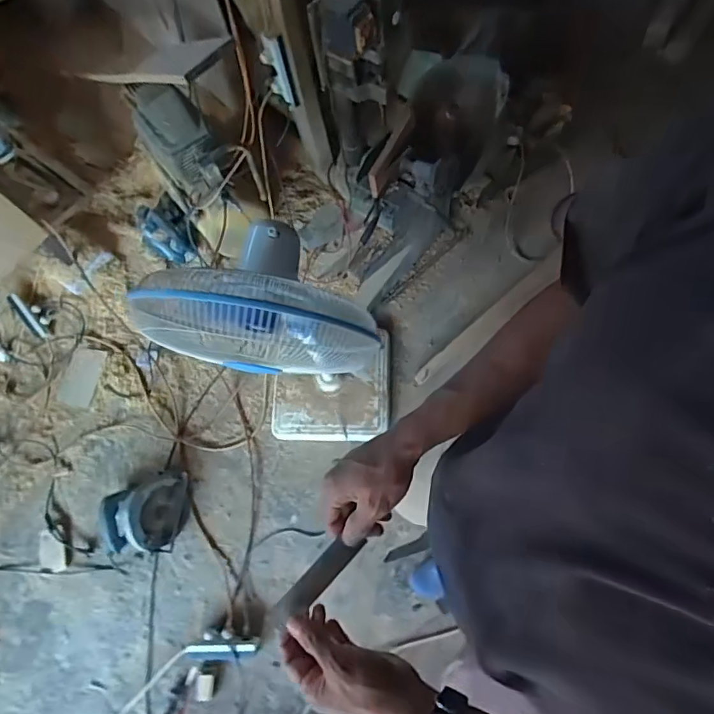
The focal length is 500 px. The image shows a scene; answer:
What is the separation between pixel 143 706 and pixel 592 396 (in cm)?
154.3

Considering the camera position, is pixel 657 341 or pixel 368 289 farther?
pixel 368 289

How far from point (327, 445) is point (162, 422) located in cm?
54.7

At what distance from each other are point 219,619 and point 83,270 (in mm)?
1228

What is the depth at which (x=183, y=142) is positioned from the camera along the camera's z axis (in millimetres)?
1459

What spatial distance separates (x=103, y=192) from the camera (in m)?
1.94

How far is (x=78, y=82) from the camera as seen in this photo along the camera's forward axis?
2200 mm

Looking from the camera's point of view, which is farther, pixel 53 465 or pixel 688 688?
pixel 53 465

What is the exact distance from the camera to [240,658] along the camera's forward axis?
135.7cm

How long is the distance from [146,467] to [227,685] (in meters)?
0.66

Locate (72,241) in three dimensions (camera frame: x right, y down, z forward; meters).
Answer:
(-1.027, -0.415, 1.798)

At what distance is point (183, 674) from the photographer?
1.36 metres

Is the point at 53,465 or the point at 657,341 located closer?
the point at 657,341

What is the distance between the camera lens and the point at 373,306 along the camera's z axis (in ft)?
5.55

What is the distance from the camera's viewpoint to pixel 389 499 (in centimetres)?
47.8

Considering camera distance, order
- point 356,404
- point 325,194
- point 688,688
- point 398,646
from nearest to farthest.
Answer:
point 688,688
point 398,646
point 356,404
point 325,194

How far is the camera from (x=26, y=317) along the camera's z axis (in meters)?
1.73

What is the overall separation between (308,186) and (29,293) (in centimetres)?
107.3

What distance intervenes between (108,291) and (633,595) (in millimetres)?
1863

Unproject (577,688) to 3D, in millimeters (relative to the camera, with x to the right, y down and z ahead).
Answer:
(118, 178, 267)

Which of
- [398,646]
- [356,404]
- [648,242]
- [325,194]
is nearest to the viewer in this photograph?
[648,242]

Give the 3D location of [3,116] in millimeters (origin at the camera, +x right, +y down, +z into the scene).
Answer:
(-1490, -1012, 2100)

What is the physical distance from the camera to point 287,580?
1.45 meters
